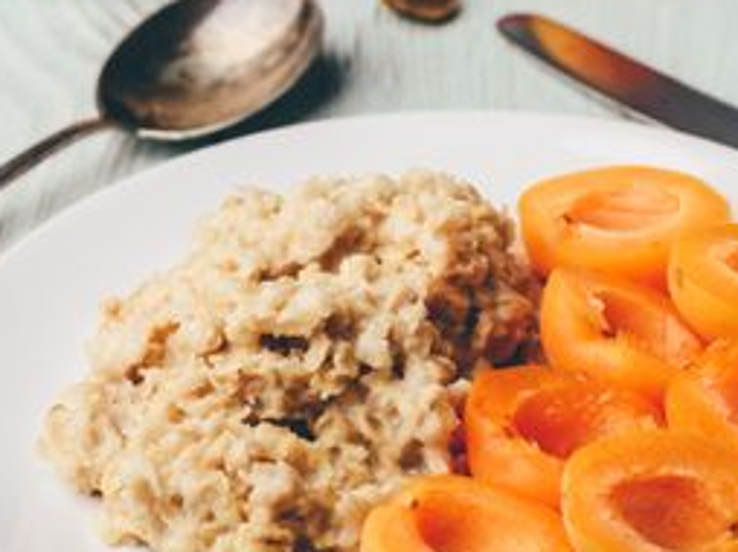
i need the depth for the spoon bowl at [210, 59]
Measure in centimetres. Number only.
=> 81.3
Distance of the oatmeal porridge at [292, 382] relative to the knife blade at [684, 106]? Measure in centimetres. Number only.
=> 18.8
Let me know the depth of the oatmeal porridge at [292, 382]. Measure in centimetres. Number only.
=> 64.2
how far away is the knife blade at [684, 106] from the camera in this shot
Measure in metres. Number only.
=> 0.792
